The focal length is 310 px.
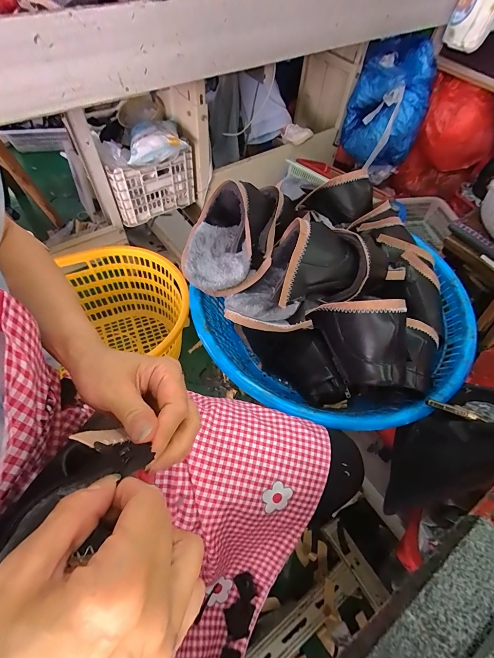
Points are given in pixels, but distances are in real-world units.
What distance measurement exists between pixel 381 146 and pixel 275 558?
4.670 ft

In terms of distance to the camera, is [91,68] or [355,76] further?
[355,76]

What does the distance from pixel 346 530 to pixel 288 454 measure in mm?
631

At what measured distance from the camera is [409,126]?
1.175 meters

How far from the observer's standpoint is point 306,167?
116.1 cm

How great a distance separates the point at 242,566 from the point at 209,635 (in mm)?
86

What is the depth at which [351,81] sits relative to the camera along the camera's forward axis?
45.10 inches

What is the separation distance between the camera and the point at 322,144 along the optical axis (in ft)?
4.593

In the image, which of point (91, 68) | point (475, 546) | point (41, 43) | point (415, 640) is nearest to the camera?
point (415, 640)

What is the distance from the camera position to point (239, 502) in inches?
14.31

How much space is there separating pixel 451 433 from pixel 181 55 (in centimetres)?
89.4

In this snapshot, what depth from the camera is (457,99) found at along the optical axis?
111.5 centimetres

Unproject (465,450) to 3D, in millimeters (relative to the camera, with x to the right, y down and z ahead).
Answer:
(287, 160, 402)

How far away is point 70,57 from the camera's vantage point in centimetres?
58.3

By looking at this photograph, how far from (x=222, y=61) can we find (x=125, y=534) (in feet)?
3.017

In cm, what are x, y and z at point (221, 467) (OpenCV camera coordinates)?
(-3.0, 16.6, 36.6)

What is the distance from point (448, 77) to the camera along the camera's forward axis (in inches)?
43.64

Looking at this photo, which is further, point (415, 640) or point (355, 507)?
point (355, 507)

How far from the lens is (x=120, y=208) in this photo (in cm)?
105.2

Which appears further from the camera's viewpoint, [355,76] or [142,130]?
[355,76]

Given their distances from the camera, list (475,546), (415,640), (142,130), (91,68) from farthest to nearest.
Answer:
(142,130) → (91,68) → (475,546) → (415,640)

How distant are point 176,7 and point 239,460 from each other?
0.843 m

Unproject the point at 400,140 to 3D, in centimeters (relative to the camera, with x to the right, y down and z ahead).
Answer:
(61.5, -75.8, 122.6)
